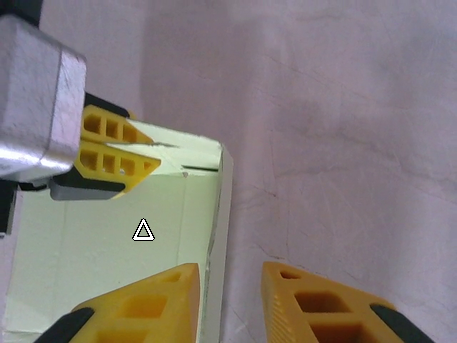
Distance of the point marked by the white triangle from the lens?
about 24.7 cm

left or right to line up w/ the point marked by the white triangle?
left

